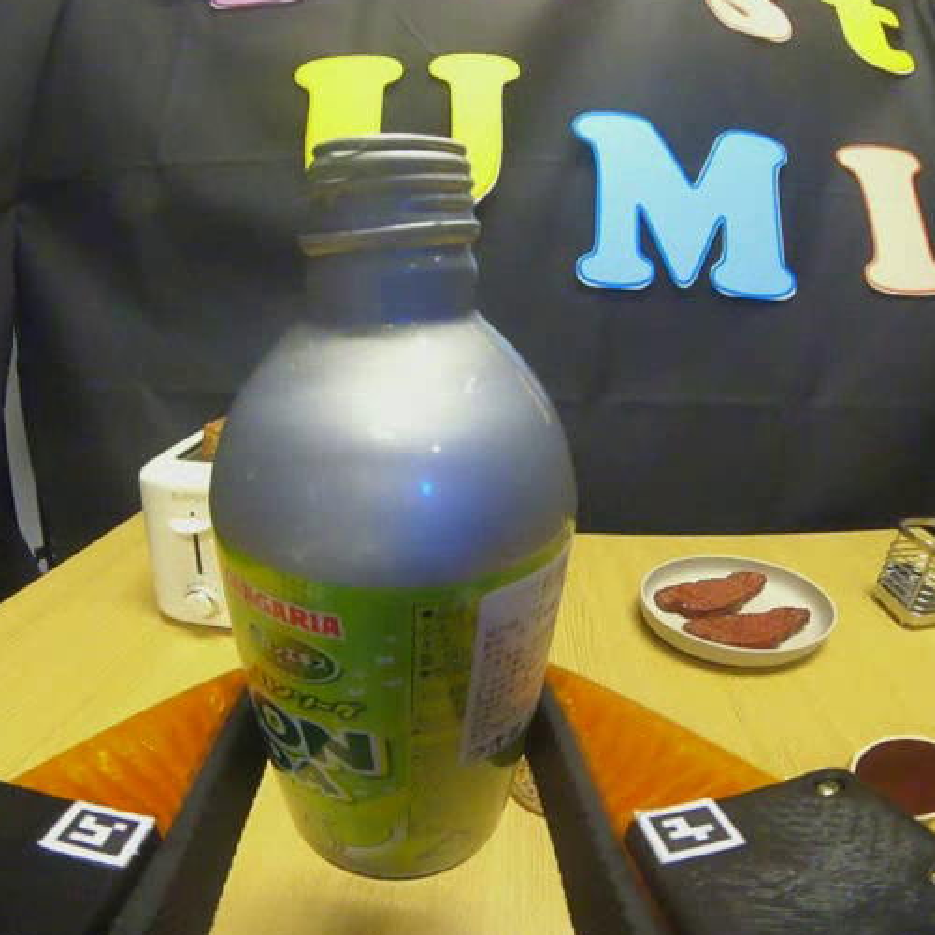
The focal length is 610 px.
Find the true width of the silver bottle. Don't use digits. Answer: Six centimetres
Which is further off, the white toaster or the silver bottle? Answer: The white toaster
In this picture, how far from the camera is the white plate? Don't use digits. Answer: Forty-eight centimetres
